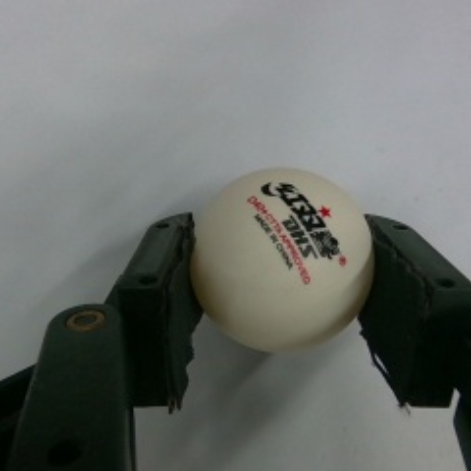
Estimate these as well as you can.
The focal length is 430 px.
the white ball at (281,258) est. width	3.3 cm
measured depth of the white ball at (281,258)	6.9 cm
